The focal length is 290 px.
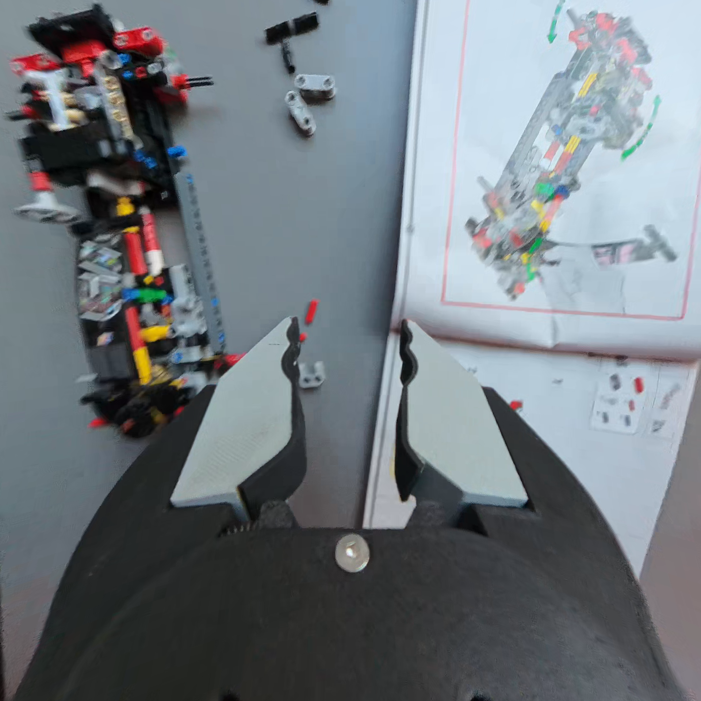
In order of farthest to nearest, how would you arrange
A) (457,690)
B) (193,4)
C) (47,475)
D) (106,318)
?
(47,475)
(193,4)
(106,318)
(457,690)

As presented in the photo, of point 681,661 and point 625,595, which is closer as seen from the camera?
point 625,595

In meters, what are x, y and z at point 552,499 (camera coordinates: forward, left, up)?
(0.062, -0.043, -0.031)

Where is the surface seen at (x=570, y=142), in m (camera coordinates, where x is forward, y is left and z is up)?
(0.165, -0.123, 0.117)

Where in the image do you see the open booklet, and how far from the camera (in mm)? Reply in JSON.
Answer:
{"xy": [569, 190], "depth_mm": 168}

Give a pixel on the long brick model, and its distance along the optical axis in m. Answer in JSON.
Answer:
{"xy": [124, 227], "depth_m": 0.164}

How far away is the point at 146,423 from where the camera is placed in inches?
6.42

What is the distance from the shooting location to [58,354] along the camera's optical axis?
22.0 centimetres

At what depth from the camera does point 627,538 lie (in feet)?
0.660

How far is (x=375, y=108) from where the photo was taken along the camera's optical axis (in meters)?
0.181

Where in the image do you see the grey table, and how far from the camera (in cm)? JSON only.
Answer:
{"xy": [284, 227], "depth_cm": 19.5}

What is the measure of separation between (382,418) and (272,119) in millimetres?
206

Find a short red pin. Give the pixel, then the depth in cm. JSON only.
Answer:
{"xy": [312, 312], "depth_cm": 19.7}

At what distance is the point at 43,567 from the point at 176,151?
34.9cm

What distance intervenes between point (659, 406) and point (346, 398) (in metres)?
0.201

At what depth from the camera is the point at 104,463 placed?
230 mm

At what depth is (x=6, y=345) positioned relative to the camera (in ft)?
0.729

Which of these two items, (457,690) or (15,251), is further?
(15,251)

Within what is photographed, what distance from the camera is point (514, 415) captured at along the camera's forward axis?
0.083 meters

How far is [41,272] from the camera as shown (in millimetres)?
212
